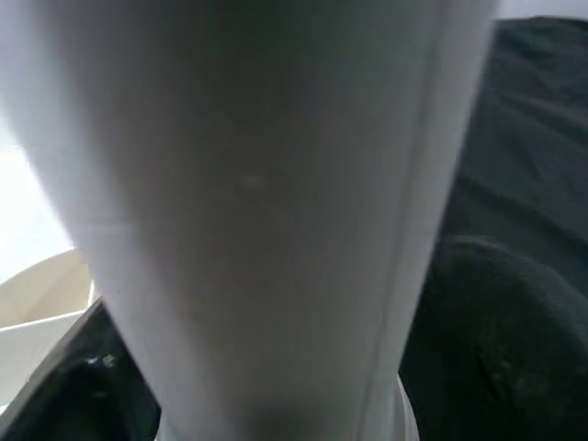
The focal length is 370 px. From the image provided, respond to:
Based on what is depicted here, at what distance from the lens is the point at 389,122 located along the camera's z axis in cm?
6.9

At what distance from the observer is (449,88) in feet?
0.26

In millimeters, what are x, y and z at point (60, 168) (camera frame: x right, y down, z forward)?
(-39, -8, 62)

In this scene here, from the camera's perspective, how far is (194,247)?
6.8cm

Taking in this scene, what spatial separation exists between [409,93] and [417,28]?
1.2 centimetres

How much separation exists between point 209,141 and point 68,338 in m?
0.04

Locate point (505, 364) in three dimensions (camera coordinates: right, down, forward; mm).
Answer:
(33, 23, 58)

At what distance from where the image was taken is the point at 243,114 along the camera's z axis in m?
0.06

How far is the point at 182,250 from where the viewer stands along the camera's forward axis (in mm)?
68

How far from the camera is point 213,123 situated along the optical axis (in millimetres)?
62

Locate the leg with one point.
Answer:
(267, 203)

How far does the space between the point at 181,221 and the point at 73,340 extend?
2.6 centimetres

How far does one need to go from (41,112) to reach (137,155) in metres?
0.02

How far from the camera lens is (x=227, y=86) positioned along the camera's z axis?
2.28 inches

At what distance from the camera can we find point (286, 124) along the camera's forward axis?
0.07 meters
